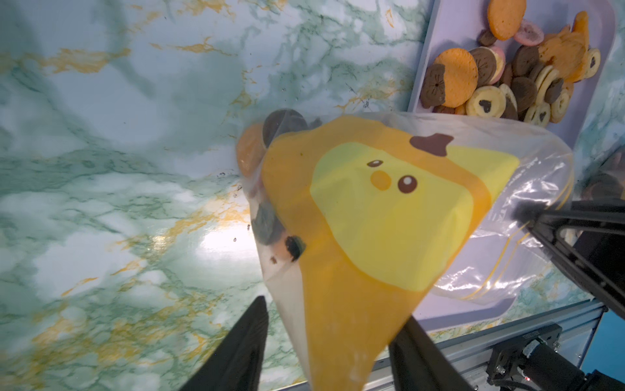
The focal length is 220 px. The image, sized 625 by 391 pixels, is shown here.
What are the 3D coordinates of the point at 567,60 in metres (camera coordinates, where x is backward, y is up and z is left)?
(-0.206, 0.109, -0.231)

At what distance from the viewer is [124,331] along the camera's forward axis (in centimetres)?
15.3

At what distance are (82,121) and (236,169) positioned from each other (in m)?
0.084

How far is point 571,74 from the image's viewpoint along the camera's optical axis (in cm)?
22.7

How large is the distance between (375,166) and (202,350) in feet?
0.657

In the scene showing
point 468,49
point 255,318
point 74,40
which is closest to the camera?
point 255,318

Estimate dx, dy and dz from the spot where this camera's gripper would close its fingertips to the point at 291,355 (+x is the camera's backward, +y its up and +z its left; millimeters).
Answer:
(-117, -105, 31)

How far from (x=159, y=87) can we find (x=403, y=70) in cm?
17.9

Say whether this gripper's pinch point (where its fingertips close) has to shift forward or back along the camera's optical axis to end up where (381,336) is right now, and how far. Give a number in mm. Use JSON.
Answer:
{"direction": "back", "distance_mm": 35}

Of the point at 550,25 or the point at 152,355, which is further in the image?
the point at 550,25

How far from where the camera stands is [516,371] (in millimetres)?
376

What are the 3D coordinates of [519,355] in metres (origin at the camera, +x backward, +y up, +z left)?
(-0.382, -0.283, -0.343)

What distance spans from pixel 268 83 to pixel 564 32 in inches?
11.36

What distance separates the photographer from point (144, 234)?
0.472 ft

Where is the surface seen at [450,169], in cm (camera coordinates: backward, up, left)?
(-7.9, 0.5, -4.6)

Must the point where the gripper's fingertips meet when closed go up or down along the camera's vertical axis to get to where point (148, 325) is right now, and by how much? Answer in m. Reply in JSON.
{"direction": "down", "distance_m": 0.045}

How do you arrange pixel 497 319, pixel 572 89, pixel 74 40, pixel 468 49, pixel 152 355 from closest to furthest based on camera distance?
pixel 74 40 → pixel 152 355 → pixel 468 49 → pixel 572 89 → pixel 497 319

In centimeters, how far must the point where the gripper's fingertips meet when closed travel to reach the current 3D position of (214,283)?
11.3

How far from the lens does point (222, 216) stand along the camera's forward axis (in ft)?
0.522

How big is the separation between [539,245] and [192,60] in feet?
0.854

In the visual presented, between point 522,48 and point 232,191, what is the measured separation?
0.284 meters

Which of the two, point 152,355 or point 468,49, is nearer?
point 152,355

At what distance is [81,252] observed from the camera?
134 millimetres

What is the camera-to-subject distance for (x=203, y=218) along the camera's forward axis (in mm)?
155

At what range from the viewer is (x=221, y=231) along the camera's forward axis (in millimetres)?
161

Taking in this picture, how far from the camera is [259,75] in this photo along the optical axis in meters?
0.148
